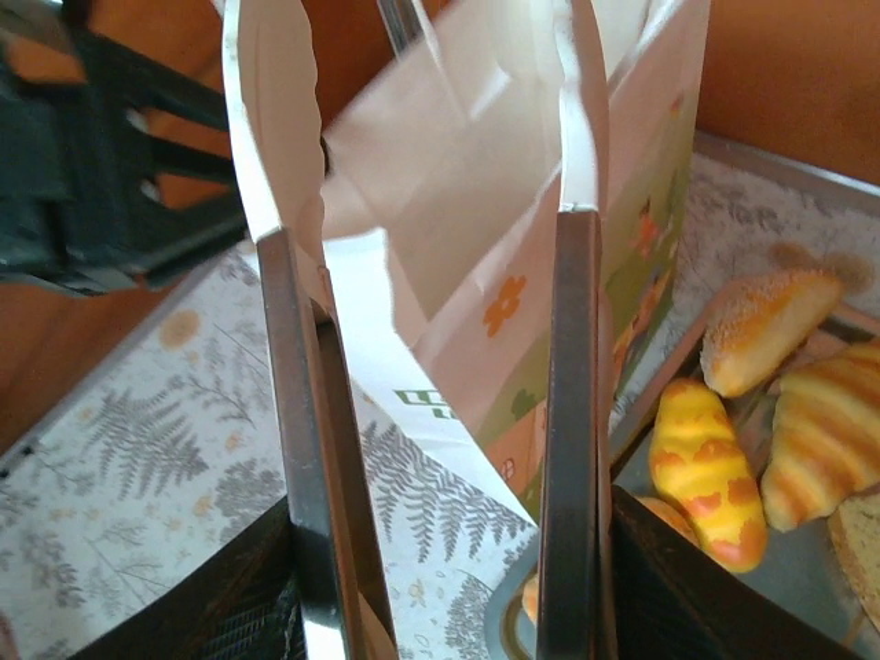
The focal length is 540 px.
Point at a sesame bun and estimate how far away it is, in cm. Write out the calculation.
Pixel: (770, 332)
Edge pixels: (704, 378), (809, 268)
Size in pixels = √((809 − 704)² + (378 − 268)²) = 152 px
Actual size ≈ 10.1 cm
Distance = focal length × actual size ÷ size in pixels = 540 × 10.1 ÷ 152 = 35.9 cm
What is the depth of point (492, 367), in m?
0.206
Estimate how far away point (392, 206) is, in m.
0.259
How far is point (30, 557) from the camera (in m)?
0.472
